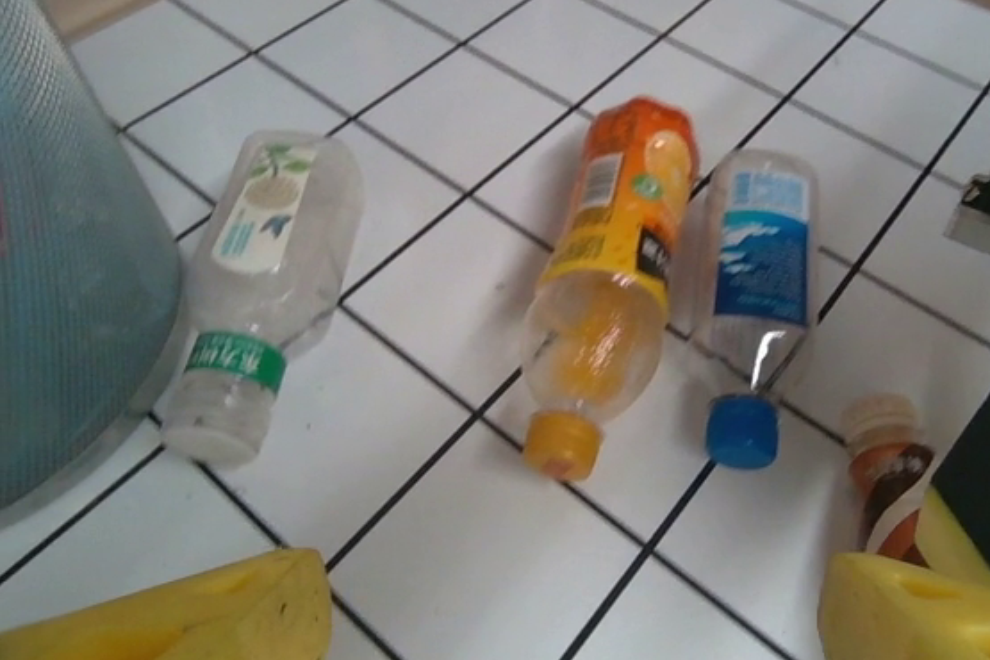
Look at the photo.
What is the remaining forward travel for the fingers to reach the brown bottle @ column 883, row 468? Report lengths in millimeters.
167 millimeters
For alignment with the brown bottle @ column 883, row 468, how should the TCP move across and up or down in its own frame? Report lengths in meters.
0.130 meters right and 0.109 meters down
